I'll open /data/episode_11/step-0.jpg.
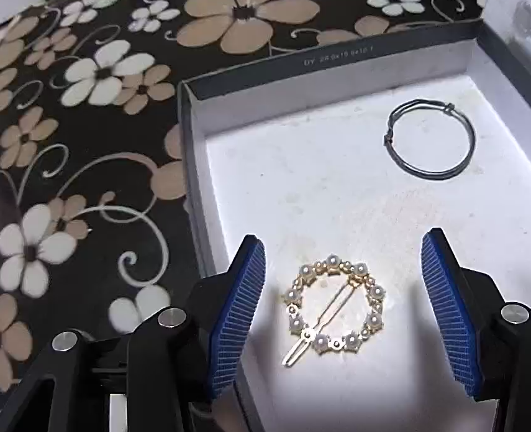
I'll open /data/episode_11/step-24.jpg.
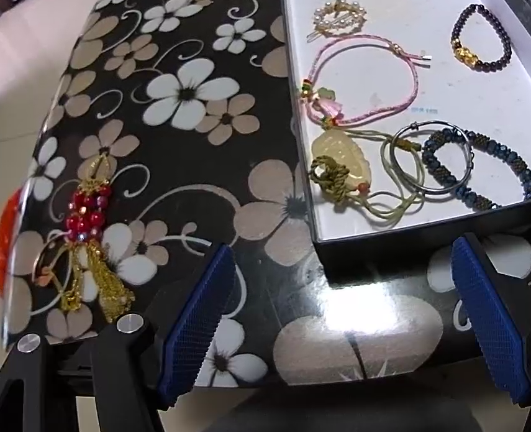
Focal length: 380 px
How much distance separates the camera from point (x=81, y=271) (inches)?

It's about 8.8 inches away.

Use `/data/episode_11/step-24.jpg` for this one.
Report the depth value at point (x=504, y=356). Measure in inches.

2.7 inches.

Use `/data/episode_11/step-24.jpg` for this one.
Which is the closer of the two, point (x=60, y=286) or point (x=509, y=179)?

Looks like point (x=509, y=179).

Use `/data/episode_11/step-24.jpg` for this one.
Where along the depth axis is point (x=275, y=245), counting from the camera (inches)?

8.1 inches.

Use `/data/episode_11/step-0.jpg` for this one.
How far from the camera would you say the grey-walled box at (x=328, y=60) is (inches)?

It's 6.9 inches away.

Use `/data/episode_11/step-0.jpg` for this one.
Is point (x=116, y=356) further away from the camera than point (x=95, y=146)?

no

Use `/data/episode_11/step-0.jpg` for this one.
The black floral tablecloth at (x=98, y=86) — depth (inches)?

It's roughly 9.4 inches from the lens.

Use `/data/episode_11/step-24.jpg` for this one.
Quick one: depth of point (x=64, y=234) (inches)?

9.4 inches or so.

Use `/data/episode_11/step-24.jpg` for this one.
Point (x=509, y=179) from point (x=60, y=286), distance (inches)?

Just about 11.1 inches.

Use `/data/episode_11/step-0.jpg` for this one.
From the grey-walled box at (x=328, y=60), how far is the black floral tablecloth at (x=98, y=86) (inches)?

Somewhere around 6.4 inches.

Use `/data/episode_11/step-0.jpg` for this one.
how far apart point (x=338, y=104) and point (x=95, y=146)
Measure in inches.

Just about 5.8 inches.

